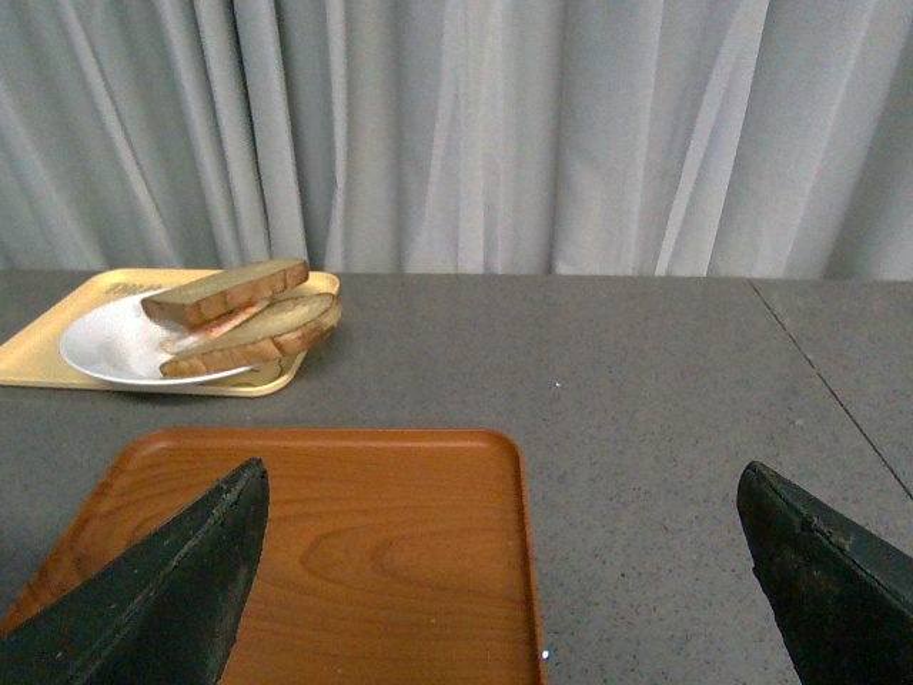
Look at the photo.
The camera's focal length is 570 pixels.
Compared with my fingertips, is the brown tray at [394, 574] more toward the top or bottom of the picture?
The brown tray at [394, 574] is nearer the bottom of the picture than the fingertips.
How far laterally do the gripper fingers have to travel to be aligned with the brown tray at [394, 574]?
Something like 4.7 cm left.
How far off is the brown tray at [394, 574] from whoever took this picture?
Depth: 35.1 cm.
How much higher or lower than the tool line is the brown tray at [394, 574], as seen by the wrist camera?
Looks like 22.7 cm down.
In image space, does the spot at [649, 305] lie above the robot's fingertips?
Yes.
